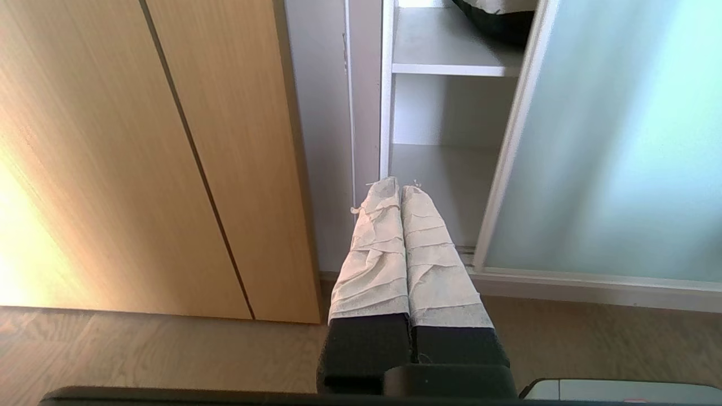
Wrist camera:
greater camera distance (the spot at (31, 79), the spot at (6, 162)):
the spot at (6, 162)
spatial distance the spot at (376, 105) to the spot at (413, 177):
57 centimetres
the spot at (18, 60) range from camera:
41 centimetres
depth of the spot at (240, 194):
54 centimetres
